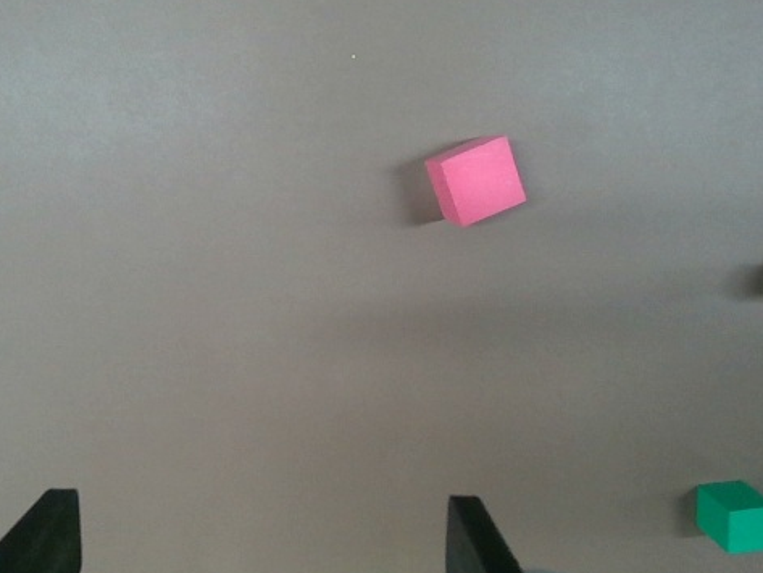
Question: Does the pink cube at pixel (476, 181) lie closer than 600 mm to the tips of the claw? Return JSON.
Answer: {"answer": true}

